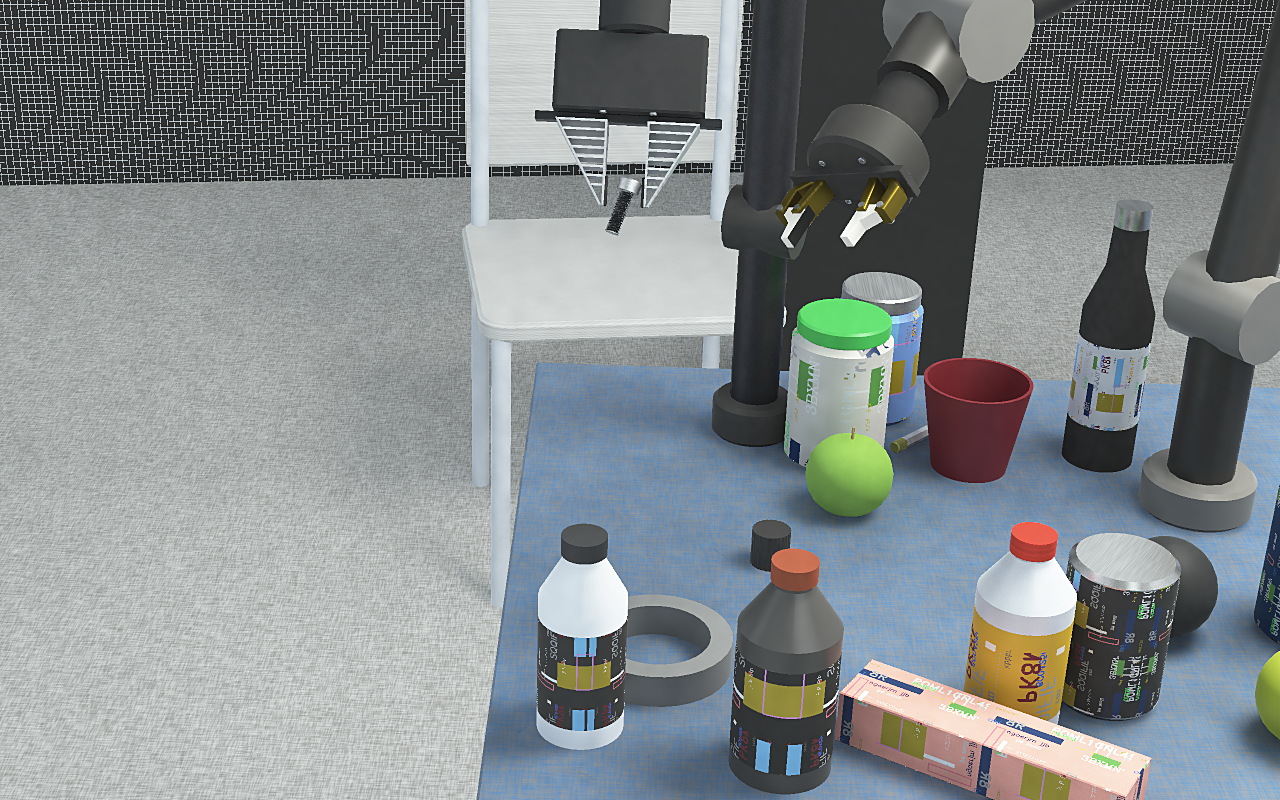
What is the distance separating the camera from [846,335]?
1571mm

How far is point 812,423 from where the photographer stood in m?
1.609

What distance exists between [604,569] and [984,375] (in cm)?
54.9

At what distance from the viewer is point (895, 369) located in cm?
168.8

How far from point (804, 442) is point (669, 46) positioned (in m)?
0.441

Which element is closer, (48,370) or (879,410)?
(879,410)

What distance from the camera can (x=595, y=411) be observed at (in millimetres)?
1726

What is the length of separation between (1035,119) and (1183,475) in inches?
130.98

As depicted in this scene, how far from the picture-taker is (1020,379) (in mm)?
1636

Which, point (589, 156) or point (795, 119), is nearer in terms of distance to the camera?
point (589, 156)

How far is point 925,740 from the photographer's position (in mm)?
1246

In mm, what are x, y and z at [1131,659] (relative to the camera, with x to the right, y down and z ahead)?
(329, 174, 1292)

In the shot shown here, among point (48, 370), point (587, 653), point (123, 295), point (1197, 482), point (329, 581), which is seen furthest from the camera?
point (123, 295)

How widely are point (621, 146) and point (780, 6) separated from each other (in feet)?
4.889

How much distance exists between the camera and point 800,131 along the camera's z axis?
2.992 metres

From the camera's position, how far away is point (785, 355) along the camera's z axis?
3.156 meters

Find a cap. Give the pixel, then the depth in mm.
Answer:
(768, 542), 1472 mm

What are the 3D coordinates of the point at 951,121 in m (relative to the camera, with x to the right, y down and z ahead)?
(0.481, -0.430, 2.983)
